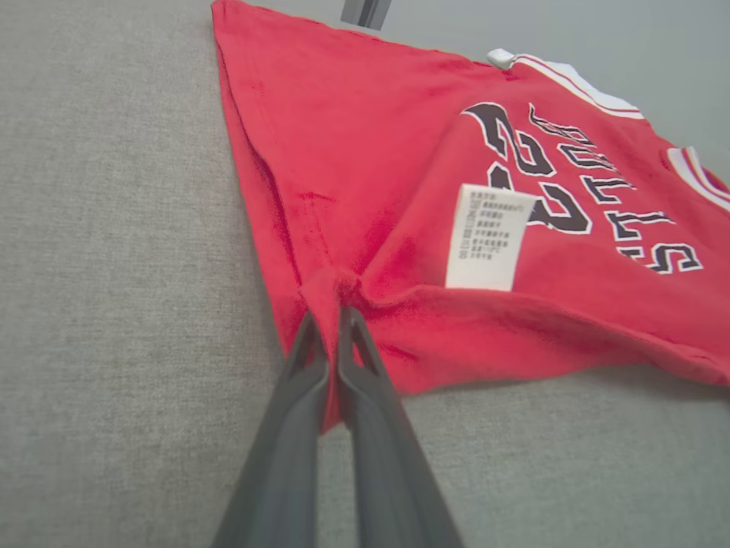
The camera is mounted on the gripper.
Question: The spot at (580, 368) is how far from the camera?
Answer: 0.180 meters

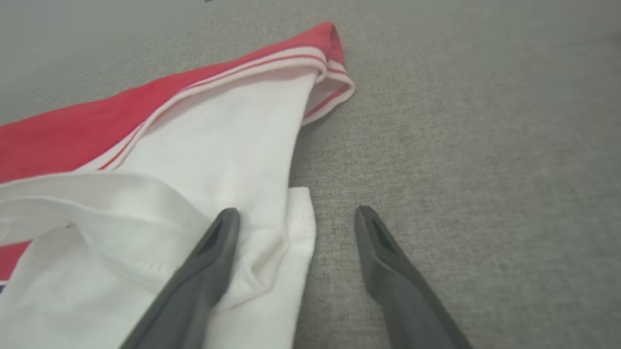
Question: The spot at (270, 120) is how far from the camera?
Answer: 0.109 meters

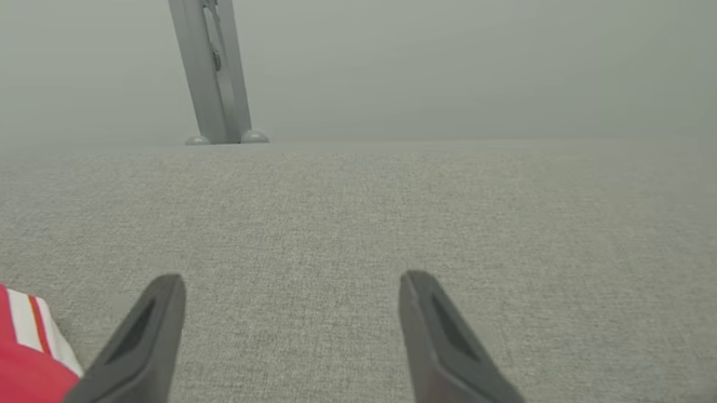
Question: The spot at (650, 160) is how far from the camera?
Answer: 0.373 meters

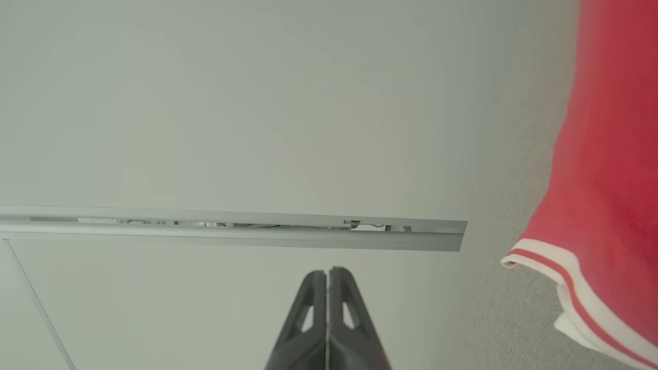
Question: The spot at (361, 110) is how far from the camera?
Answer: 0.686 meters

